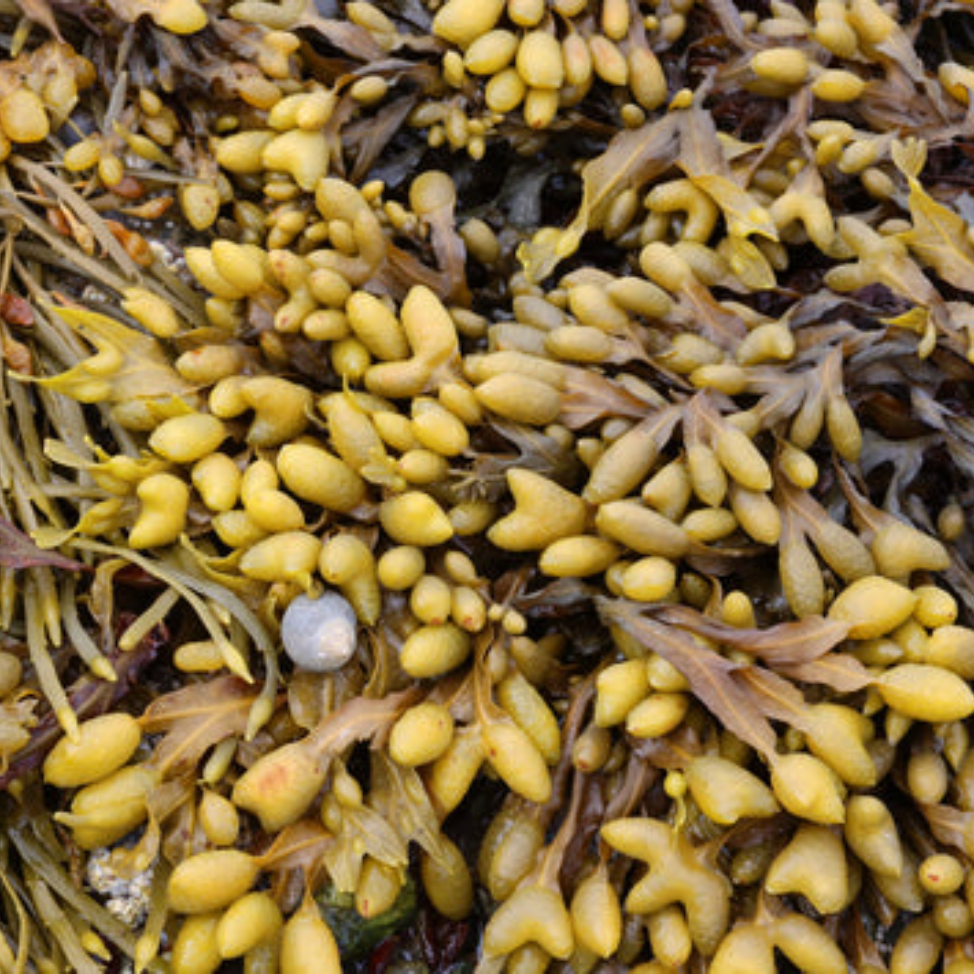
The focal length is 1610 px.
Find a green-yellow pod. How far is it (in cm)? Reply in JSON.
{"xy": [673, 876], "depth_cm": 30.6}
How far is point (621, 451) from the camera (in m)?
0.32
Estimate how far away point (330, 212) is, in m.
0.35
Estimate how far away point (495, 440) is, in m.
0.34
